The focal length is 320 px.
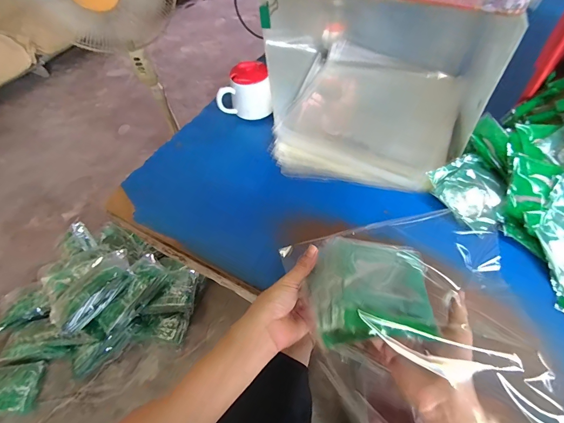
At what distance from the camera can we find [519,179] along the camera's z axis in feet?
1.610

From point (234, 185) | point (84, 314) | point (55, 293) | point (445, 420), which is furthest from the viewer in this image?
point (55, 293)

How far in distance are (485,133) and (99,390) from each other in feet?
4.638

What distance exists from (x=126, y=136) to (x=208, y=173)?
60.59 inches

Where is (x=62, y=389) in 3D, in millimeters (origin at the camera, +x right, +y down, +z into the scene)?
(-778, 636, 1172)

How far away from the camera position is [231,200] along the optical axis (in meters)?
0.710

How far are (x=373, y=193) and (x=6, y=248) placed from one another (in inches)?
75.17

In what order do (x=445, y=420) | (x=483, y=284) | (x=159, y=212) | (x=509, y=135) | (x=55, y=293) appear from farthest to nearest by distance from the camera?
(x=55, y=293) → (x=159, y=212) → (x=509, y=135) → (x=483, y=284) → (x=445, y=420)

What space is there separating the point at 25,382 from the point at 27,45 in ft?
7.017

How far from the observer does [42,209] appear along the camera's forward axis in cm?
174.2

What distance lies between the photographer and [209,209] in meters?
0.688

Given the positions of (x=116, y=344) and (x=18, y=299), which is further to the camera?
(x=18, y=299)

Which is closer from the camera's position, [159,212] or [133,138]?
[159,212]

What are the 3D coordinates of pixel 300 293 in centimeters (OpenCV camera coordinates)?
(2.7, 11.5, 44.0)

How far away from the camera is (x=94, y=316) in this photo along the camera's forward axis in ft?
3.754

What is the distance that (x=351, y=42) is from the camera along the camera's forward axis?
0.770 m

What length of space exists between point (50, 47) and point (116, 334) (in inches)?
84.61

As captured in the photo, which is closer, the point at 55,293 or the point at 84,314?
the point at 84,314

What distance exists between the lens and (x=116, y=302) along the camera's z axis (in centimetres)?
117.1

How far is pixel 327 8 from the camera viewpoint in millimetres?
737

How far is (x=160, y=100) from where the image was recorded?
1325 millimetres

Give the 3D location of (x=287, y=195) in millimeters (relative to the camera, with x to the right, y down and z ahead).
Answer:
(13, -37, 732)

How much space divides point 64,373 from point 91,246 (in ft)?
1.662
